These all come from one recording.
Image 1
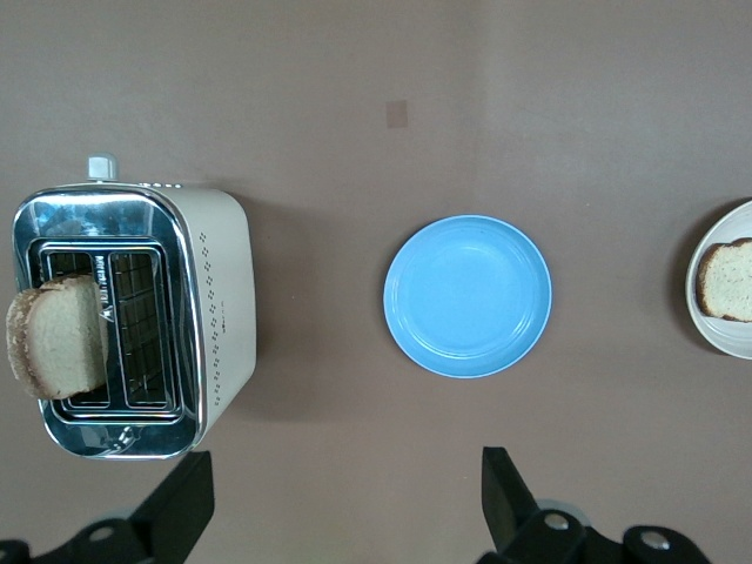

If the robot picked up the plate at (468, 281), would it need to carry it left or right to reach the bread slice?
left

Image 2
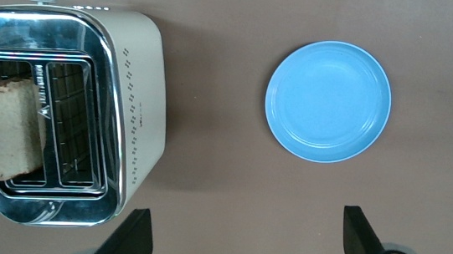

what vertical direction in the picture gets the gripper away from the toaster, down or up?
down

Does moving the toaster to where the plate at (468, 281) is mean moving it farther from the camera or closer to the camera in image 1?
farther

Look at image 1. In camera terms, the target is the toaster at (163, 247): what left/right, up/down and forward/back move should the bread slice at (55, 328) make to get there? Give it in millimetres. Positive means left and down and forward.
[-84, -66, +8]

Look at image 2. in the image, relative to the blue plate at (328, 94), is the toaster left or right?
left

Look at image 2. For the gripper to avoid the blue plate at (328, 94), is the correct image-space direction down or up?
down

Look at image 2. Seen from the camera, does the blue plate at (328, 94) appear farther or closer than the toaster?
farther

